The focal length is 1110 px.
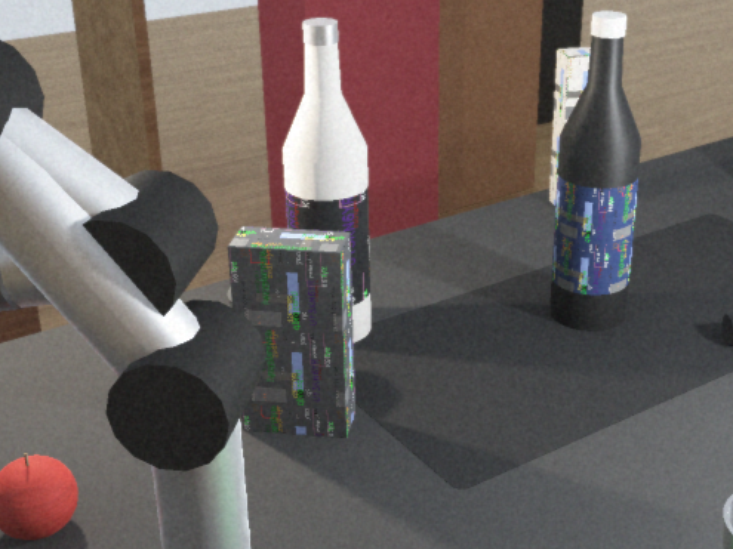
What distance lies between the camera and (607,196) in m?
1.00

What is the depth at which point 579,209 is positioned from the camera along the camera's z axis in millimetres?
1018

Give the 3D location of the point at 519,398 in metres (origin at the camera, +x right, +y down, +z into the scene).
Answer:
(0.134, 0.109, 0.965)

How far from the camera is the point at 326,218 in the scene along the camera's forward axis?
3.269 ft

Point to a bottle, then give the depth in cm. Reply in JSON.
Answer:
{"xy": [329, 163], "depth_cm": 97.3}

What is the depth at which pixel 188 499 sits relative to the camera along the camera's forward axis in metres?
0.64

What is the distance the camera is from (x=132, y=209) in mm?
601

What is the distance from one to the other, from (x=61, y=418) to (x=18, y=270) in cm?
36.9

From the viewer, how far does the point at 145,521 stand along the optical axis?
0.83m

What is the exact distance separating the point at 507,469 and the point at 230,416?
13.30 inches

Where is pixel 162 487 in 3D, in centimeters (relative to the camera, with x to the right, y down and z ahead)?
(-11.7, 12.2, 64.7)

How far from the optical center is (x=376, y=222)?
9.323 ft

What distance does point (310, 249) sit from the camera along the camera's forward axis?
851 mm
